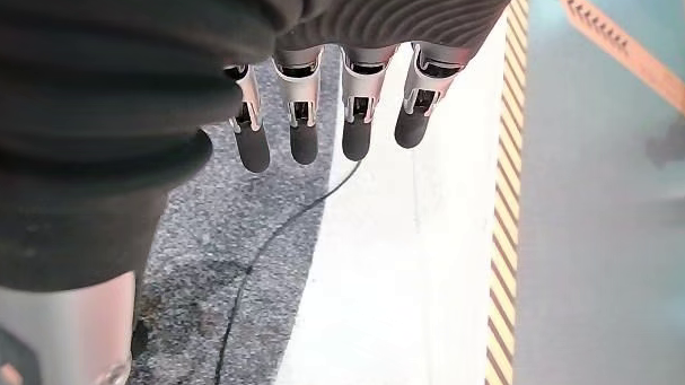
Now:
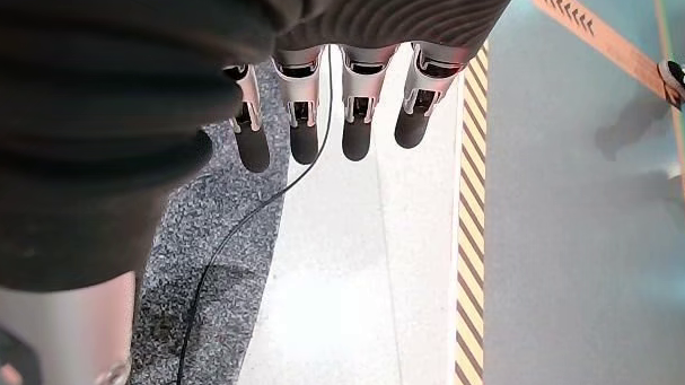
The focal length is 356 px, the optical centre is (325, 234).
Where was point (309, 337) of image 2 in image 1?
[345, 342]
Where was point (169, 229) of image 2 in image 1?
[218, 228]
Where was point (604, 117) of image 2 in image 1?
[638, 139]
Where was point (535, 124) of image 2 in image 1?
[570, 142]
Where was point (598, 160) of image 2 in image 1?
[631, 182]
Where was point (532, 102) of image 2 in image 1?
[567, 119]
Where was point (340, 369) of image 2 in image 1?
[373, 377]
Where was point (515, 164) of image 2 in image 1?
[549, 181]
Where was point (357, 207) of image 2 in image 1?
[394, 215]
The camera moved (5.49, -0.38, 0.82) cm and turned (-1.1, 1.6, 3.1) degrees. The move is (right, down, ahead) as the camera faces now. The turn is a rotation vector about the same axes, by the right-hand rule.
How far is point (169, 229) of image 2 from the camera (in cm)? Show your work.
In image 1: (218, 228)
Lens distortion: small
With the camera's turn undone = (218, 228) rotated by (1.1, -1.6, -3.1) degrees = (207, 227)
Disparity in x = 207 - 169 = 38 px
Pixels from centre = 207 - 325 = -118 px
Depth = (focal length * move right - pixels from centre * move ahead) / disparity = (356 * 5.49 - (-118) * 0.82) / 38 = (1954.44 - (-96.76)) / 38 = 2051.2 / 38 = 54.0 cm
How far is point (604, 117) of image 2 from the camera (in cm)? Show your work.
In image 1: (638, 139)
Lens distortion: small
With the camera's turn undone = (638, 139) rotated by (1.1, -1.6, -3.1) degrees = (617, 118)
Disparity in x = 617 - 604 = 13 px
Pixels from centre = 617 - 325 = 292 px
Depth = (focal length * move right - pixels from centre * move ahead) / disparity = (356 * 5.49 - 292 * 0.82) / 13 = (1954.44 - 239.44) / 13 = 1715 / 13 = 131.9 cm
